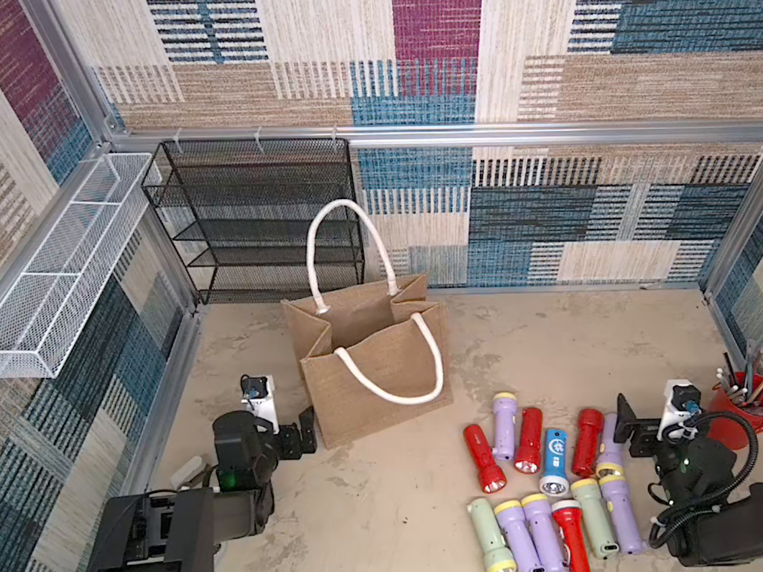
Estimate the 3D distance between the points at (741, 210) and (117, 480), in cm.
130.9
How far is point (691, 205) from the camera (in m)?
1.115
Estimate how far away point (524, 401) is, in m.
1.047
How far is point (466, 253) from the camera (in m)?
1.196
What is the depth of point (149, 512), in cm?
52.2
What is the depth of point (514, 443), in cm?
96.9
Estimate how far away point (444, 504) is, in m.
0.916
